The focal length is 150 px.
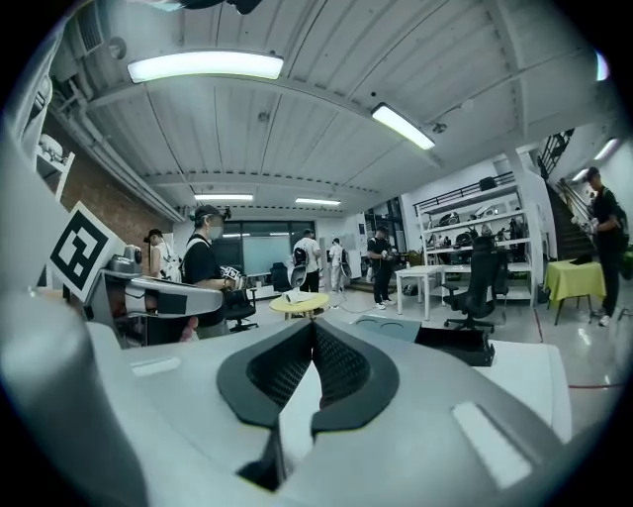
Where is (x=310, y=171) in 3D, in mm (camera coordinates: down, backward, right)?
(-1583, -2896, -95)

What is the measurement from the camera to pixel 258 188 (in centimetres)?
339.0

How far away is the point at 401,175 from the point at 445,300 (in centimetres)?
302.0

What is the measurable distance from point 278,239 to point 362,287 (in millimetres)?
3244

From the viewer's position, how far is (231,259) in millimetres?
4507

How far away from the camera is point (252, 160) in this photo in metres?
2.321

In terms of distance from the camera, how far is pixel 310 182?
324.8 centimetres

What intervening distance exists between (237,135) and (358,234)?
5116 mm

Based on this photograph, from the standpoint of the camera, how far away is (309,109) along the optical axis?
4.721 feet

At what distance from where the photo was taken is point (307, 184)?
3.213 metres

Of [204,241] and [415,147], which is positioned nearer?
[204,241]

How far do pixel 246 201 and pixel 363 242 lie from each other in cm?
447.2

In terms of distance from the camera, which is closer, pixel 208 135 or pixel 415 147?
pixel 208 135

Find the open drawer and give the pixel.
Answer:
(455, 343)

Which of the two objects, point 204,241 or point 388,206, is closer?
point 204,241

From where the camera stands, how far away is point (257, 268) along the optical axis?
15.850 feet

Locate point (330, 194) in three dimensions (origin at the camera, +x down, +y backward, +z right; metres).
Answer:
(-1.575, -4.219, 0.471)

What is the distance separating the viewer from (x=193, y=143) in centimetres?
155.2
